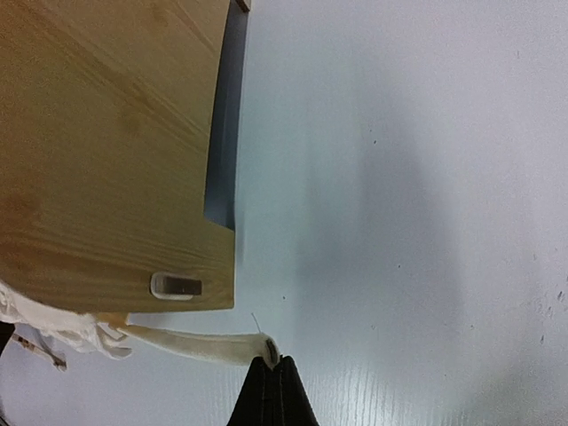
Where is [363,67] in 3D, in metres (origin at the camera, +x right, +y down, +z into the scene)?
(0.075, -0.127, 0.239)

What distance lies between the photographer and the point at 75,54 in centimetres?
10.6

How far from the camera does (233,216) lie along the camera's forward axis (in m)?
0.247

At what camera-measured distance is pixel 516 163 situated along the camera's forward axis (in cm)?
17.7

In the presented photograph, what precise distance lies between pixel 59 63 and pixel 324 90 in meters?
0.205

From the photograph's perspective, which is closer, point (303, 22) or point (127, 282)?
point (127, 282)

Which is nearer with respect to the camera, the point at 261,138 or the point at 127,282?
the point at 127,282

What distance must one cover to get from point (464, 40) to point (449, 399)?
0.295m

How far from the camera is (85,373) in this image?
0.876ft

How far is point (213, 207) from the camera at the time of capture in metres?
0.249

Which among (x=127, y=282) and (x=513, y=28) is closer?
(x=127, y=282)

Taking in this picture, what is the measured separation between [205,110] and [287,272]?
0.133 metres

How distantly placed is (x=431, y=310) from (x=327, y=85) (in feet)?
0.646

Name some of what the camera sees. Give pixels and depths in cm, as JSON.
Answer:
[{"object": "dark grey strip", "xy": [222, 151], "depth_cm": 26.4}]

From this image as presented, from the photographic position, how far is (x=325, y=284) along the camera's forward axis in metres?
0.208

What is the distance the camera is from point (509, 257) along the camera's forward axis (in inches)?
6.56

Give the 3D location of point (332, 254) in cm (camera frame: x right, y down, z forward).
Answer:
(3.8, 2.9, 21.2)

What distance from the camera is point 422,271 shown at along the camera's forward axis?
18.7 centimetres
